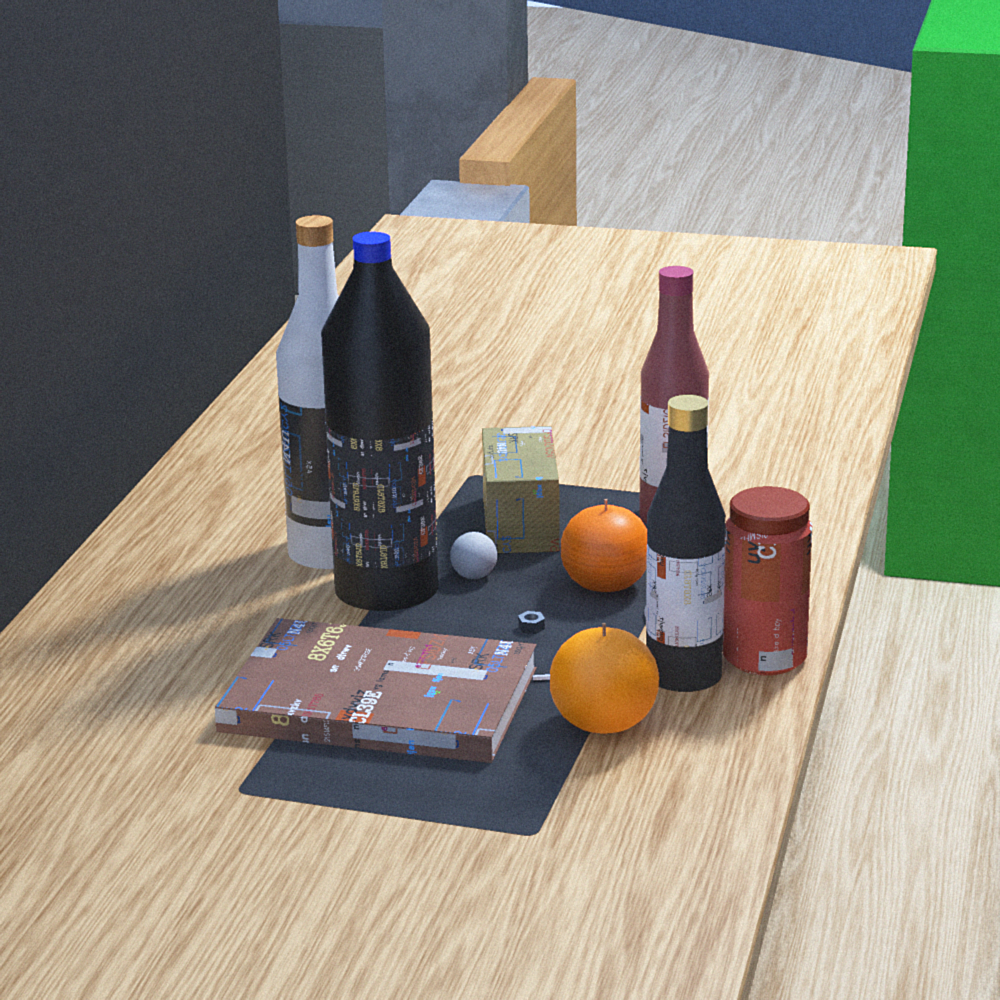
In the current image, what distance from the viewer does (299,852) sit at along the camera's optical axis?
1684 millimetres

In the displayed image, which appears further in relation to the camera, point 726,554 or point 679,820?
point 726,554

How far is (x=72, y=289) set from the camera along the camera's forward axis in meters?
2.382

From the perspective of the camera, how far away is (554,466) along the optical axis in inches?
82.65

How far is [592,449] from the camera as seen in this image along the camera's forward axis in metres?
2.305

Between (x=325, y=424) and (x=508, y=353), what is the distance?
1.768 ft

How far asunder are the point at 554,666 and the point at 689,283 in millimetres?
420

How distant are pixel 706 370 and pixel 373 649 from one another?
411 millimetres

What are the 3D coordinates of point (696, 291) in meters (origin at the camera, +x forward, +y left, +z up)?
(2.695, -0.219, 0.232)

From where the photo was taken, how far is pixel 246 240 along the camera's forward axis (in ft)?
9.386

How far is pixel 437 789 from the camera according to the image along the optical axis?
175.5 cm

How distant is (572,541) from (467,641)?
0.148 meters

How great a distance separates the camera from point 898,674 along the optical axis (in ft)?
10.243

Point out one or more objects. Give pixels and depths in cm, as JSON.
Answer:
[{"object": "jar", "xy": [767, 580], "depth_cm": 185.8}, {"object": "bottle", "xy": [686, 557], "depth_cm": 182.9}]

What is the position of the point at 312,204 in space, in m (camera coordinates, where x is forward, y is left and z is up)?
(4.368, 0.339, 0.534)

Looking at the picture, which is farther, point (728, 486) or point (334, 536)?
point (728, 486)

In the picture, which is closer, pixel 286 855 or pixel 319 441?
pixel 286 855

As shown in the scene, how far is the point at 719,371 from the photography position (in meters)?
2.479
